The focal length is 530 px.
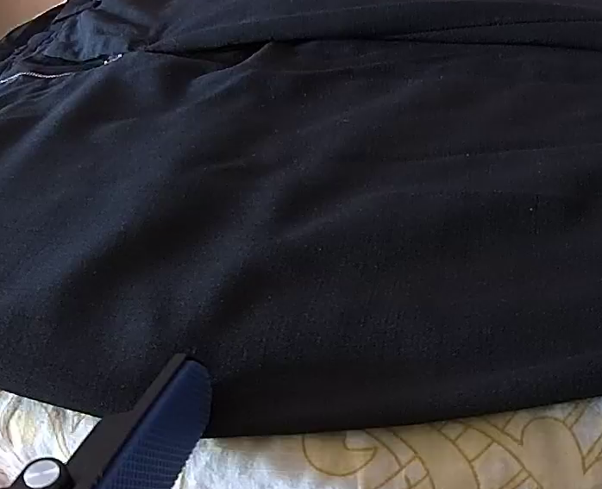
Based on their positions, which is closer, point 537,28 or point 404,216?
point 404,216

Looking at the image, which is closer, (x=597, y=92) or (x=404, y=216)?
(x=404, y=216)

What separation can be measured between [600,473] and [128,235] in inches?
5.61

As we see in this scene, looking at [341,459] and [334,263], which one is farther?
[334,263]

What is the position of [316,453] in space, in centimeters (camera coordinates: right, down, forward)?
(0.2, 4.4, 10.7)

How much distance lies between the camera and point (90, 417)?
0.122 m

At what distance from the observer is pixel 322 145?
0.608ft

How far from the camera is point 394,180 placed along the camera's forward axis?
16.5 cm

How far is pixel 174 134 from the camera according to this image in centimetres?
20.4

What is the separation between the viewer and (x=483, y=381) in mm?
106

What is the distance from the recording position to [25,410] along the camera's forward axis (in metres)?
0.128

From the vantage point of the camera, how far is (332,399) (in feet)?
0.365

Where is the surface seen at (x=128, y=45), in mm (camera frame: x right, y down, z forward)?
(-106, -112, 284)

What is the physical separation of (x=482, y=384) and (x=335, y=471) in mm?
36

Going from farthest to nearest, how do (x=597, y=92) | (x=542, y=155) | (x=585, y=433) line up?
(x=597, y=92), (x=542, y=155), (x=585, y=433)

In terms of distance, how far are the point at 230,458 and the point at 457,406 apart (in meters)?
0.051

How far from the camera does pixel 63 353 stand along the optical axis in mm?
130

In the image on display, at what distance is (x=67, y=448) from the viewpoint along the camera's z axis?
121 mm

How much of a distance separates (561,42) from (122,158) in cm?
20.6

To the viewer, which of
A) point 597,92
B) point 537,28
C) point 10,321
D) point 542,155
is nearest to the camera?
point 10,321

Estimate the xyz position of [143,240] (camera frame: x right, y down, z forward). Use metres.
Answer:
(-0.049, -0.001, 0.158)

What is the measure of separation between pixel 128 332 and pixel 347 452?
6.4cm

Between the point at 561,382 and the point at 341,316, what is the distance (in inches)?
2.11
